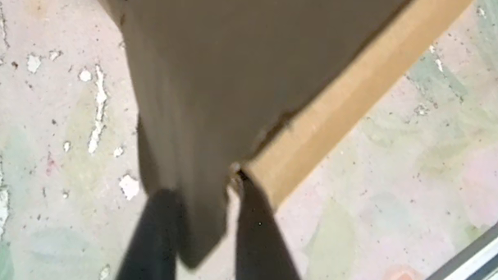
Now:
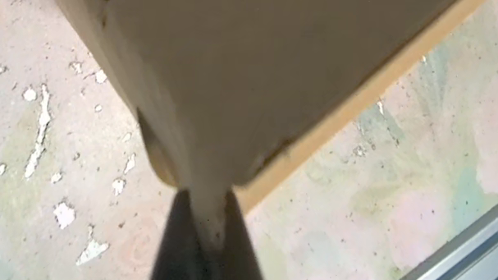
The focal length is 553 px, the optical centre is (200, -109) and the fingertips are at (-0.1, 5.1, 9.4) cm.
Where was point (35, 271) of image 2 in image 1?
[108, 240]
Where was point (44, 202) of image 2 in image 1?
[109, 175]
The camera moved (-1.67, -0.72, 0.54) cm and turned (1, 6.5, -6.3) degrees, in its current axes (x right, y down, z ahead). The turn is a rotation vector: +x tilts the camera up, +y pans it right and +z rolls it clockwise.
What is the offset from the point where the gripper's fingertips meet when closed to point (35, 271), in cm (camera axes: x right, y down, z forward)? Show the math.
In image 1: (108, 240)
Lens distortion: small, but non-square pixels can throw off triangulation
Depth ≈ 26.6 cm
Right of the camera ≈ -7.9 cm
Down from the camera ≈ 16.9 cm
From the fingertips = (right, down, depth) - fingertips = (-7.9, 16.9, 26.6) - (-0.1, 5.1, 9.4) = (-7.8, 11.8, 17.2) cm
Between the fingers? no
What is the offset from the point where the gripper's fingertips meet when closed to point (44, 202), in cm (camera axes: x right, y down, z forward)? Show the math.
In image 1: (109, 175)
Lens distortion: small, but non-square pixels can throw off triangulation
Depth ≈ 26.7 cm
Right of the camera ≈ -7.5 cm
Down from the camera ≈ 13.9 cm
From the fingertips = (right, down, depth) - fingertips = (-7.5, 13.9, 26.7) - (-0.1, 5.1, 9.4) = (-7.4, 8.8, 17.3) cm
Between the fingers? no
